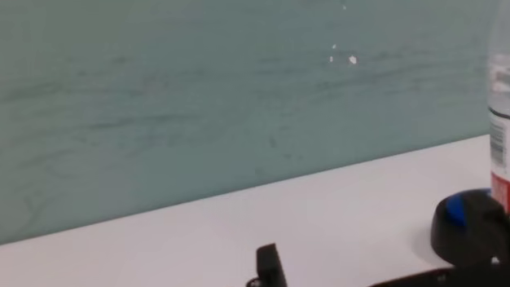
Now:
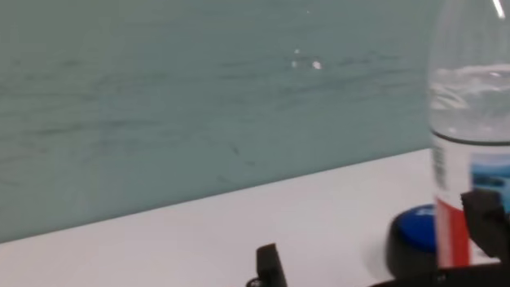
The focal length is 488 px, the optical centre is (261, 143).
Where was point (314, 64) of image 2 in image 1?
[351, 58]
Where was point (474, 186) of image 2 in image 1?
out of view
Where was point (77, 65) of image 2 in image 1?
[128, 61]
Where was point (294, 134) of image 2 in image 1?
[330, 127]
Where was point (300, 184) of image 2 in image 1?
[336, 176]
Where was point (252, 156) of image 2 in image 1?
[290, 149]
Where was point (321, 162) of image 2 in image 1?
[355, 156]
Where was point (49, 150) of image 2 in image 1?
[100, 142]
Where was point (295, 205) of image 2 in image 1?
[334, 195]
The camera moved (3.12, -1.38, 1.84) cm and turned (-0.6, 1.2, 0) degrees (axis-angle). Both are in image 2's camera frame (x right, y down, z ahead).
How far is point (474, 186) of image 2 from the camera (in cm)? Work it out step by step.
In image 1: out of view, so can't triangulate
Depth ≈ 23.3 cm
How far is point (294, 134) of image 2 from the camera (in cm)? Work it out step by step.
In image 1: (330, 127)
Lens distortion: small
With the camera's turn undone = (330, 127) rotated by (0.6, -1.2, 0) degrees = (320, 122)
Parallax in x = 320 − 294 = 26 px
Pixels from centre = 320 − 261 = 59 px
Depth = (focal length × move right − pixels from centre × move ahead) ÷ parallax = (488 × 3.12 − 59 × 1.84) ÷ 26 = (1522.56 − 108.56) ÷ 26 = 1414 ÷ 26 = 54.4 cm
